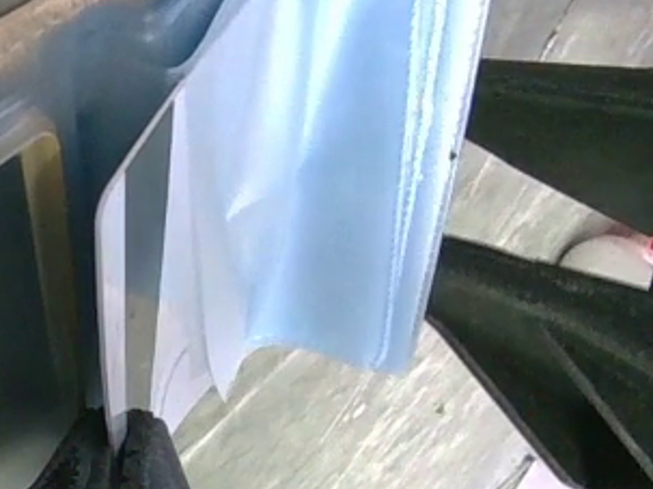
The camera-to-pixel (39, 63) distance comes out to 4 in.
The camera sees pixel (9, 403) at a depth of 5 in.
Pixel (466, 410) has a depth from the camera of 19 in.
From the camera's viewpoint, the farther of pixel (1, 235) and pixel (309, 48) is pixel (309, 48).
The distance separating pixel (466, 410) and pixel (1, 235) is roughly 16 in.
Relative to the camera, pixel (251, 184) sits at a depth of 6 in.
